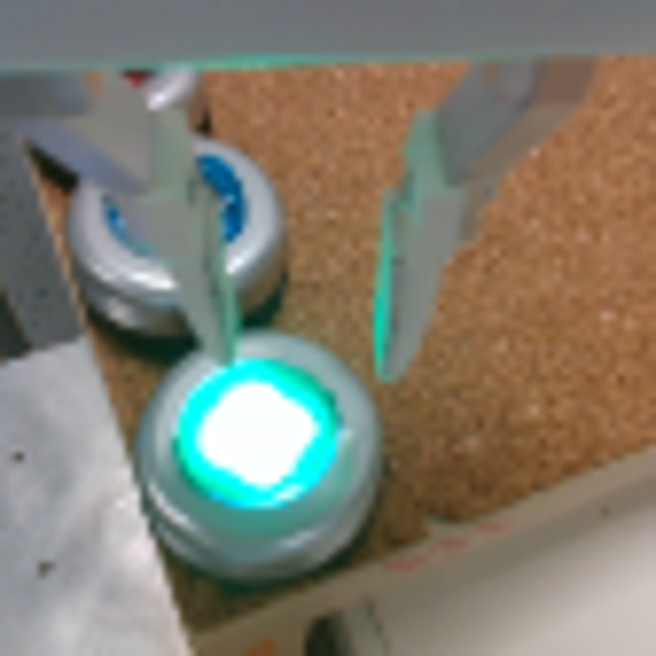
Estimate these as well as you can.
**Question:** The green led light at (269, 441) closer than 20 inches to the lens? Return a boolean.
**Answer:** true

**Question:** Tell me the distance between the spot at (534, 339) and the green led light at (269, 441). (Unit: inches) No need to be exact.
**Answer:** ~4 inches

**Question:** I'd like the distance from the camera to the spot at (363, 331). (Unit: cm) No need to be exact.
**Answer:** Roughly 28 centimetres from the viewpoint.

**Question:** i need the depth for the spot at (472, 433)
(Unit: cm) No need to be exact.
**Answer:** 26 centimetres.

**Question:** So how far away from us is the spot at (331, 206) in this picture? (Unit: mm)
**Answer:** About 305 millimetres from the camera.

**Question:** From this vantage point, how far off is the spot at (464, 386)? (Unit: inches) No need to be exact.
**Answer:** About 11 inches from the camera.

